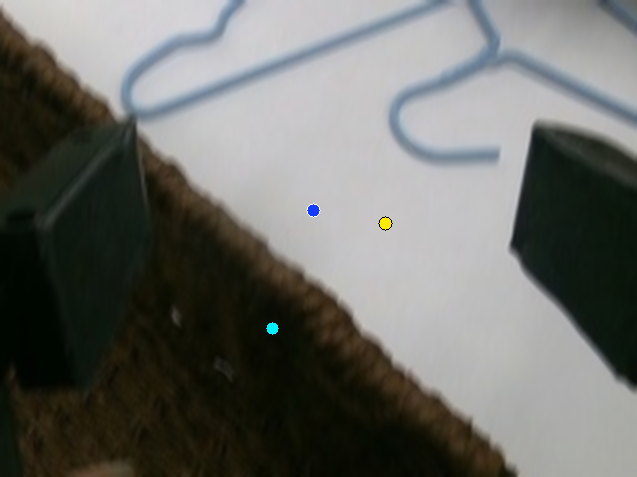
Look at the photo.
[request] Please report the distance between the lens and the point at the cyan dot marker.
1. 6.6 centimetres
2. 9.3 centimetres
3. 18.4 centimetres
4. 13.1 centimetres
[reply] 4.
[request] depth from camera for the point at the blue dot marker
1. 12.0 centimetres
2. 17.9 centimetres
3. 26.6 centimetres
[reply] 3.
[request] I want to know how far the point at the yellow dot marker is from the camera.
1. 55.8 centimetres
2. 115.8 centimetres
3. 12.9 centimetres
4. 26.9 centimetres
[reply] 4.
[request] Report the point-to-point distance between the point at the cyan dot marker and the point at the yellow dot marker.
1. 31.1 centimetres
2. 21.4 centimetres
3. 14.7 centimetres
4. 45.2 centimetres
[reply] 3.
